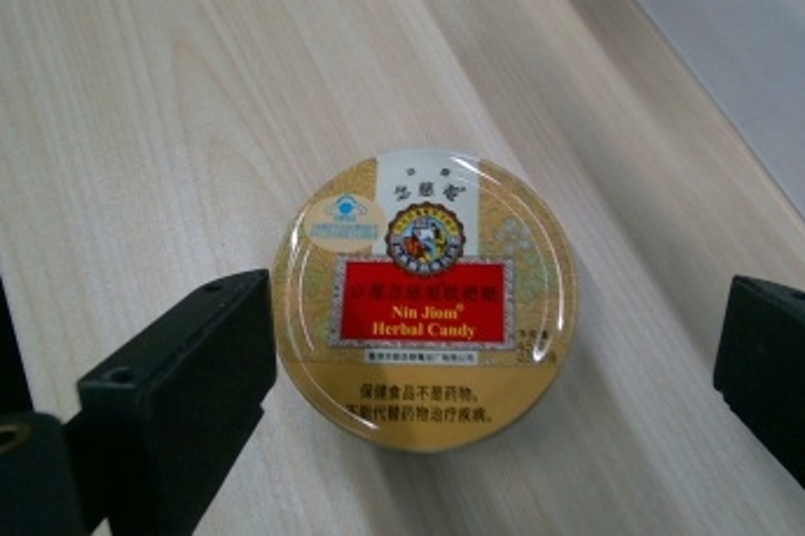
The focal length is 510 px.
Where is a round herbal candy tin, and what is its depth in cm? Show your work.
Pixel: (424, 272)
Edges: (423, 150), (423, 450)
Size in pixels = 450 - 150 = 300 px
Actual size ≈ 6.9 cm
Depth = focal length * actual size / size in pixels = 510 * 6.9 / 300 = 11.7 cm
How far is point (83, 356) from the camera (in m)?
0.135
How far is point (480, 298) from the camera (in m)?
0.114
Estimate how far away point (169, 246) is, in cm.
14.3
